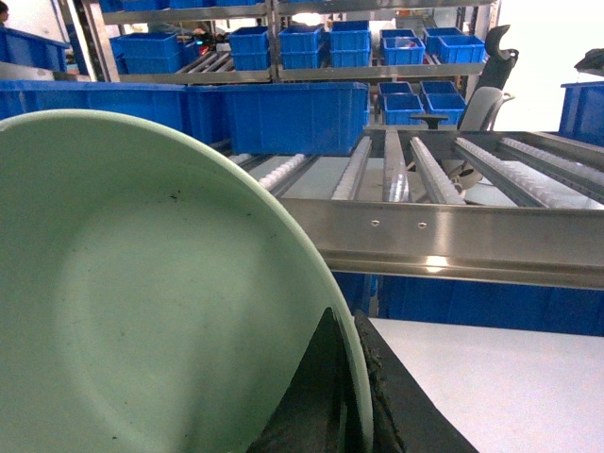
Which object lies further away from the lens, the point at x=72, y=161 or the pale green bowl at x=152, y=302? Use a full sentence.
When the point at x=72, y=161 and the pale green bowl at x=152, y=302 are compared by camera distance, the farther is the pale green bowl at x=152, y=302.

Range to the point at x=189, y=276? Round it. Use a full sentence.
Along the camera's viewing axis, the point at x=189, y=276 is 0.12m out.

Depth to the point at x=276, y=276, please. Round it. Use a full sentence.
In this image, the depth of the point at x=276, y=276 is roughly 0.10m.

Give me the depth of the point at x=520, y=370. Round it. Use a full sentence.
The camera sees the point at x=520, y=370 at a depth of 0.48m.

